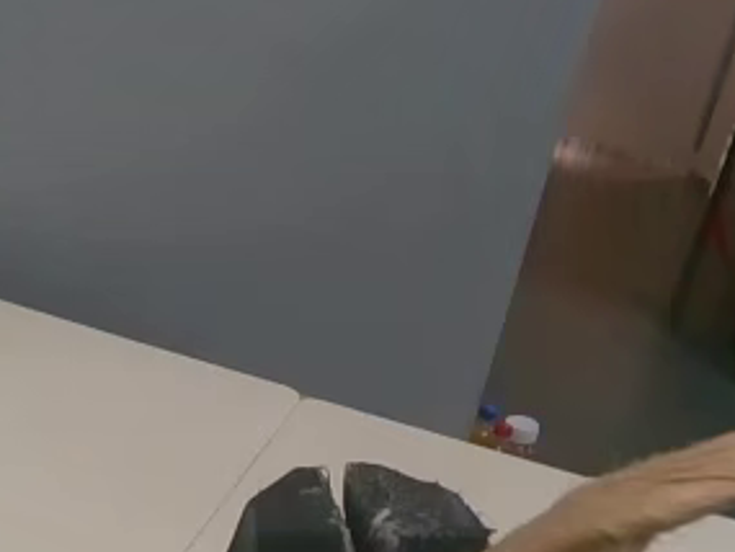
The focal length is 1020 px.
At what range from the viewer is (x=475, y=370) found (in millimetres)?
793

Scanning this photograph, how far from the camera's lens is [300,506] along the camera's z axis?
0.262 feet

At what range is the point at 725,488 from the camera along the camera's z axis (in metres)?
0.07

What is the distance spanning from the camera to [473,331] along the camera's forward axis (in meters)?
0.79

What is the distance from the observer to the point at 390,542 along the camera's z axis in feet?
0.24

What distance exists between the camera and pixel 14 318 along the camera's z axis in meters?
0.71

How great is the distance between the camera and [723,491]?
74 mm

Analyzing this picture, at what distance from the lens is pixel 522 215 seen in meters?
0.76

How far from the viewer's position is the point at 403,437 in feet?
2.19
